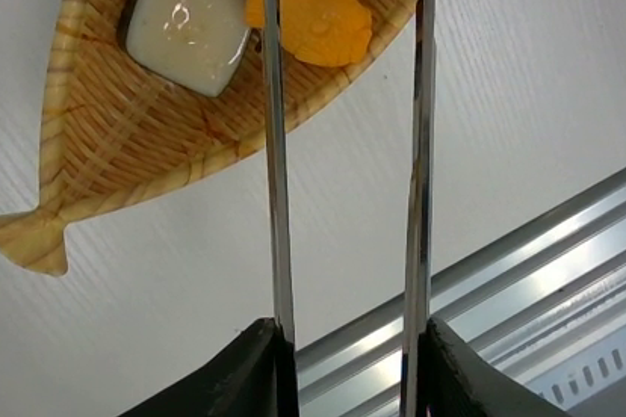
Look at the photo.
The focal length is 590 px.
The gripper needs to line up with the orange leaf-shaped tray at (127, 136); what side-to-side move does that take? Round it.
Left 9 centimetres.
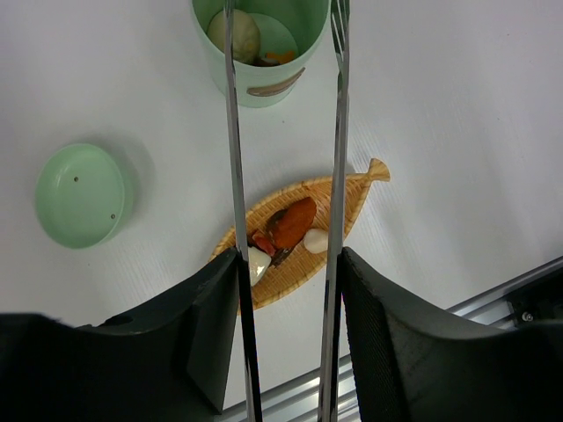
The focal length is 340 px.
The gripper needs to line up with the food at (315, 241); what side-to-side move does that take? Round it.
Right 3 centimetres.
